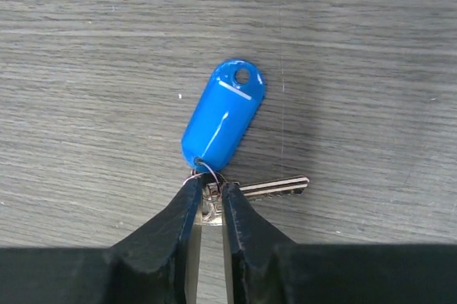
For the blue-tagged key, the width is 21 millimetres.
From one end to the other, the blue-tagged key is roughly 48 millimetres.
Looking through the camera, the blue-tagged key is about 134 millimetres away.
